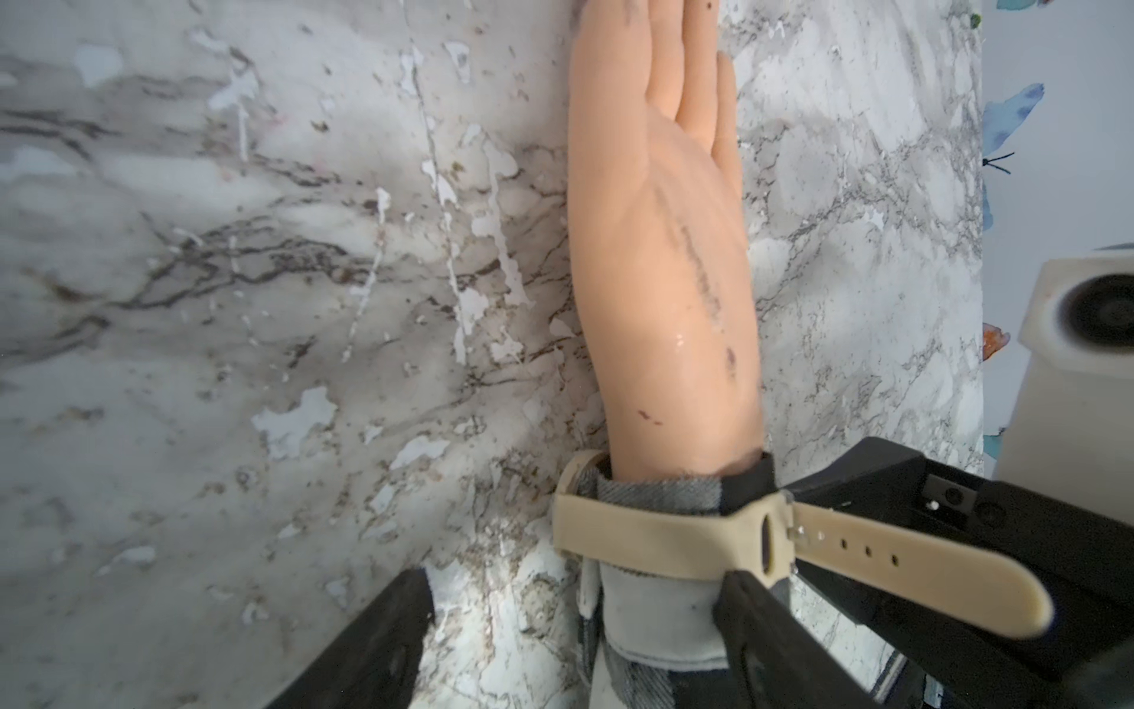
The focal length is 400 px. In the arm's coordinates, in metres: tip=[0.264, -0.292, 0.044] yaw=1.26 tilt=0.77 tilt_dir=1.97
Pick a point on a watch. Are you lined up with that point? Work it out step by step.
Watch: pixel (662, 540)
Going straight down, the gripper lands at: (509, 538)
Offset right in the image ≈ 0.018 m
Offset up in the image ≈ 0.010 m
Image right, in the arm's axes = (cos(yaw), sin(yaw)) = (cos(1.26), sin(1.26)) = (0.306, 0.952)
Image up, in the arm's axes = (-sin(yaw), cos(yaw)) = (-0.952, 0.306)
Move = offset right * image right + offset up * image up = 0.018 * (0.306, 0.952) + 0.010 * (-0.952, 0.306) = (-0.004, 0.020) m
Target = tip + move = (0.264, -0.292) + (-0.004, 0.020) = (0.260, -0.272) m
Length of the move = sqrt((-0.004)^2 + 0.020^2) = 0.02040 m
Lined up (within 0.02 m)? 0.02040 >= 0.02, so no
